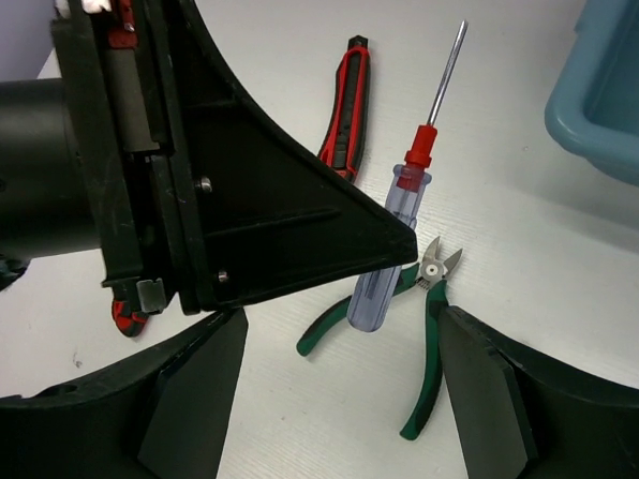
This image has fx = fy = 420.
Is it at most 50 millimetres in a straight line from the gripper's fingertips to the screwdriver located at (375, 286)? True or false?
true
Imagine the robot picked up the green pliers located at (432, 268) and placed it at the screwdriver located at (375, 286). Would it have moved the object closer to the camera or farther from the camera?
closer
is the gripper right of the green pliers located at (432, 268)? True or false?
false
